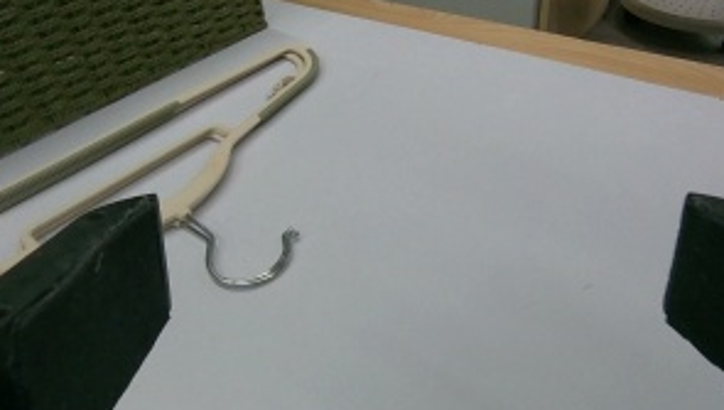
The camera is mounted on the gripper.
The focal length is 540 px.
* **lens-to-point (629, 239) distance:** 29 centimeters
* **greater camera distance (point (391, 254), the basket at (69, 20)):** the basket at (69, 20)
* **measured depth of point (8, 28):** 39 centimeters
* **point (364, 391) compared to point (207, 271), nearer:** point (364, 391)
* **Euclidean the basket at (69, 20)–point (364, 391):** 37 centimeters
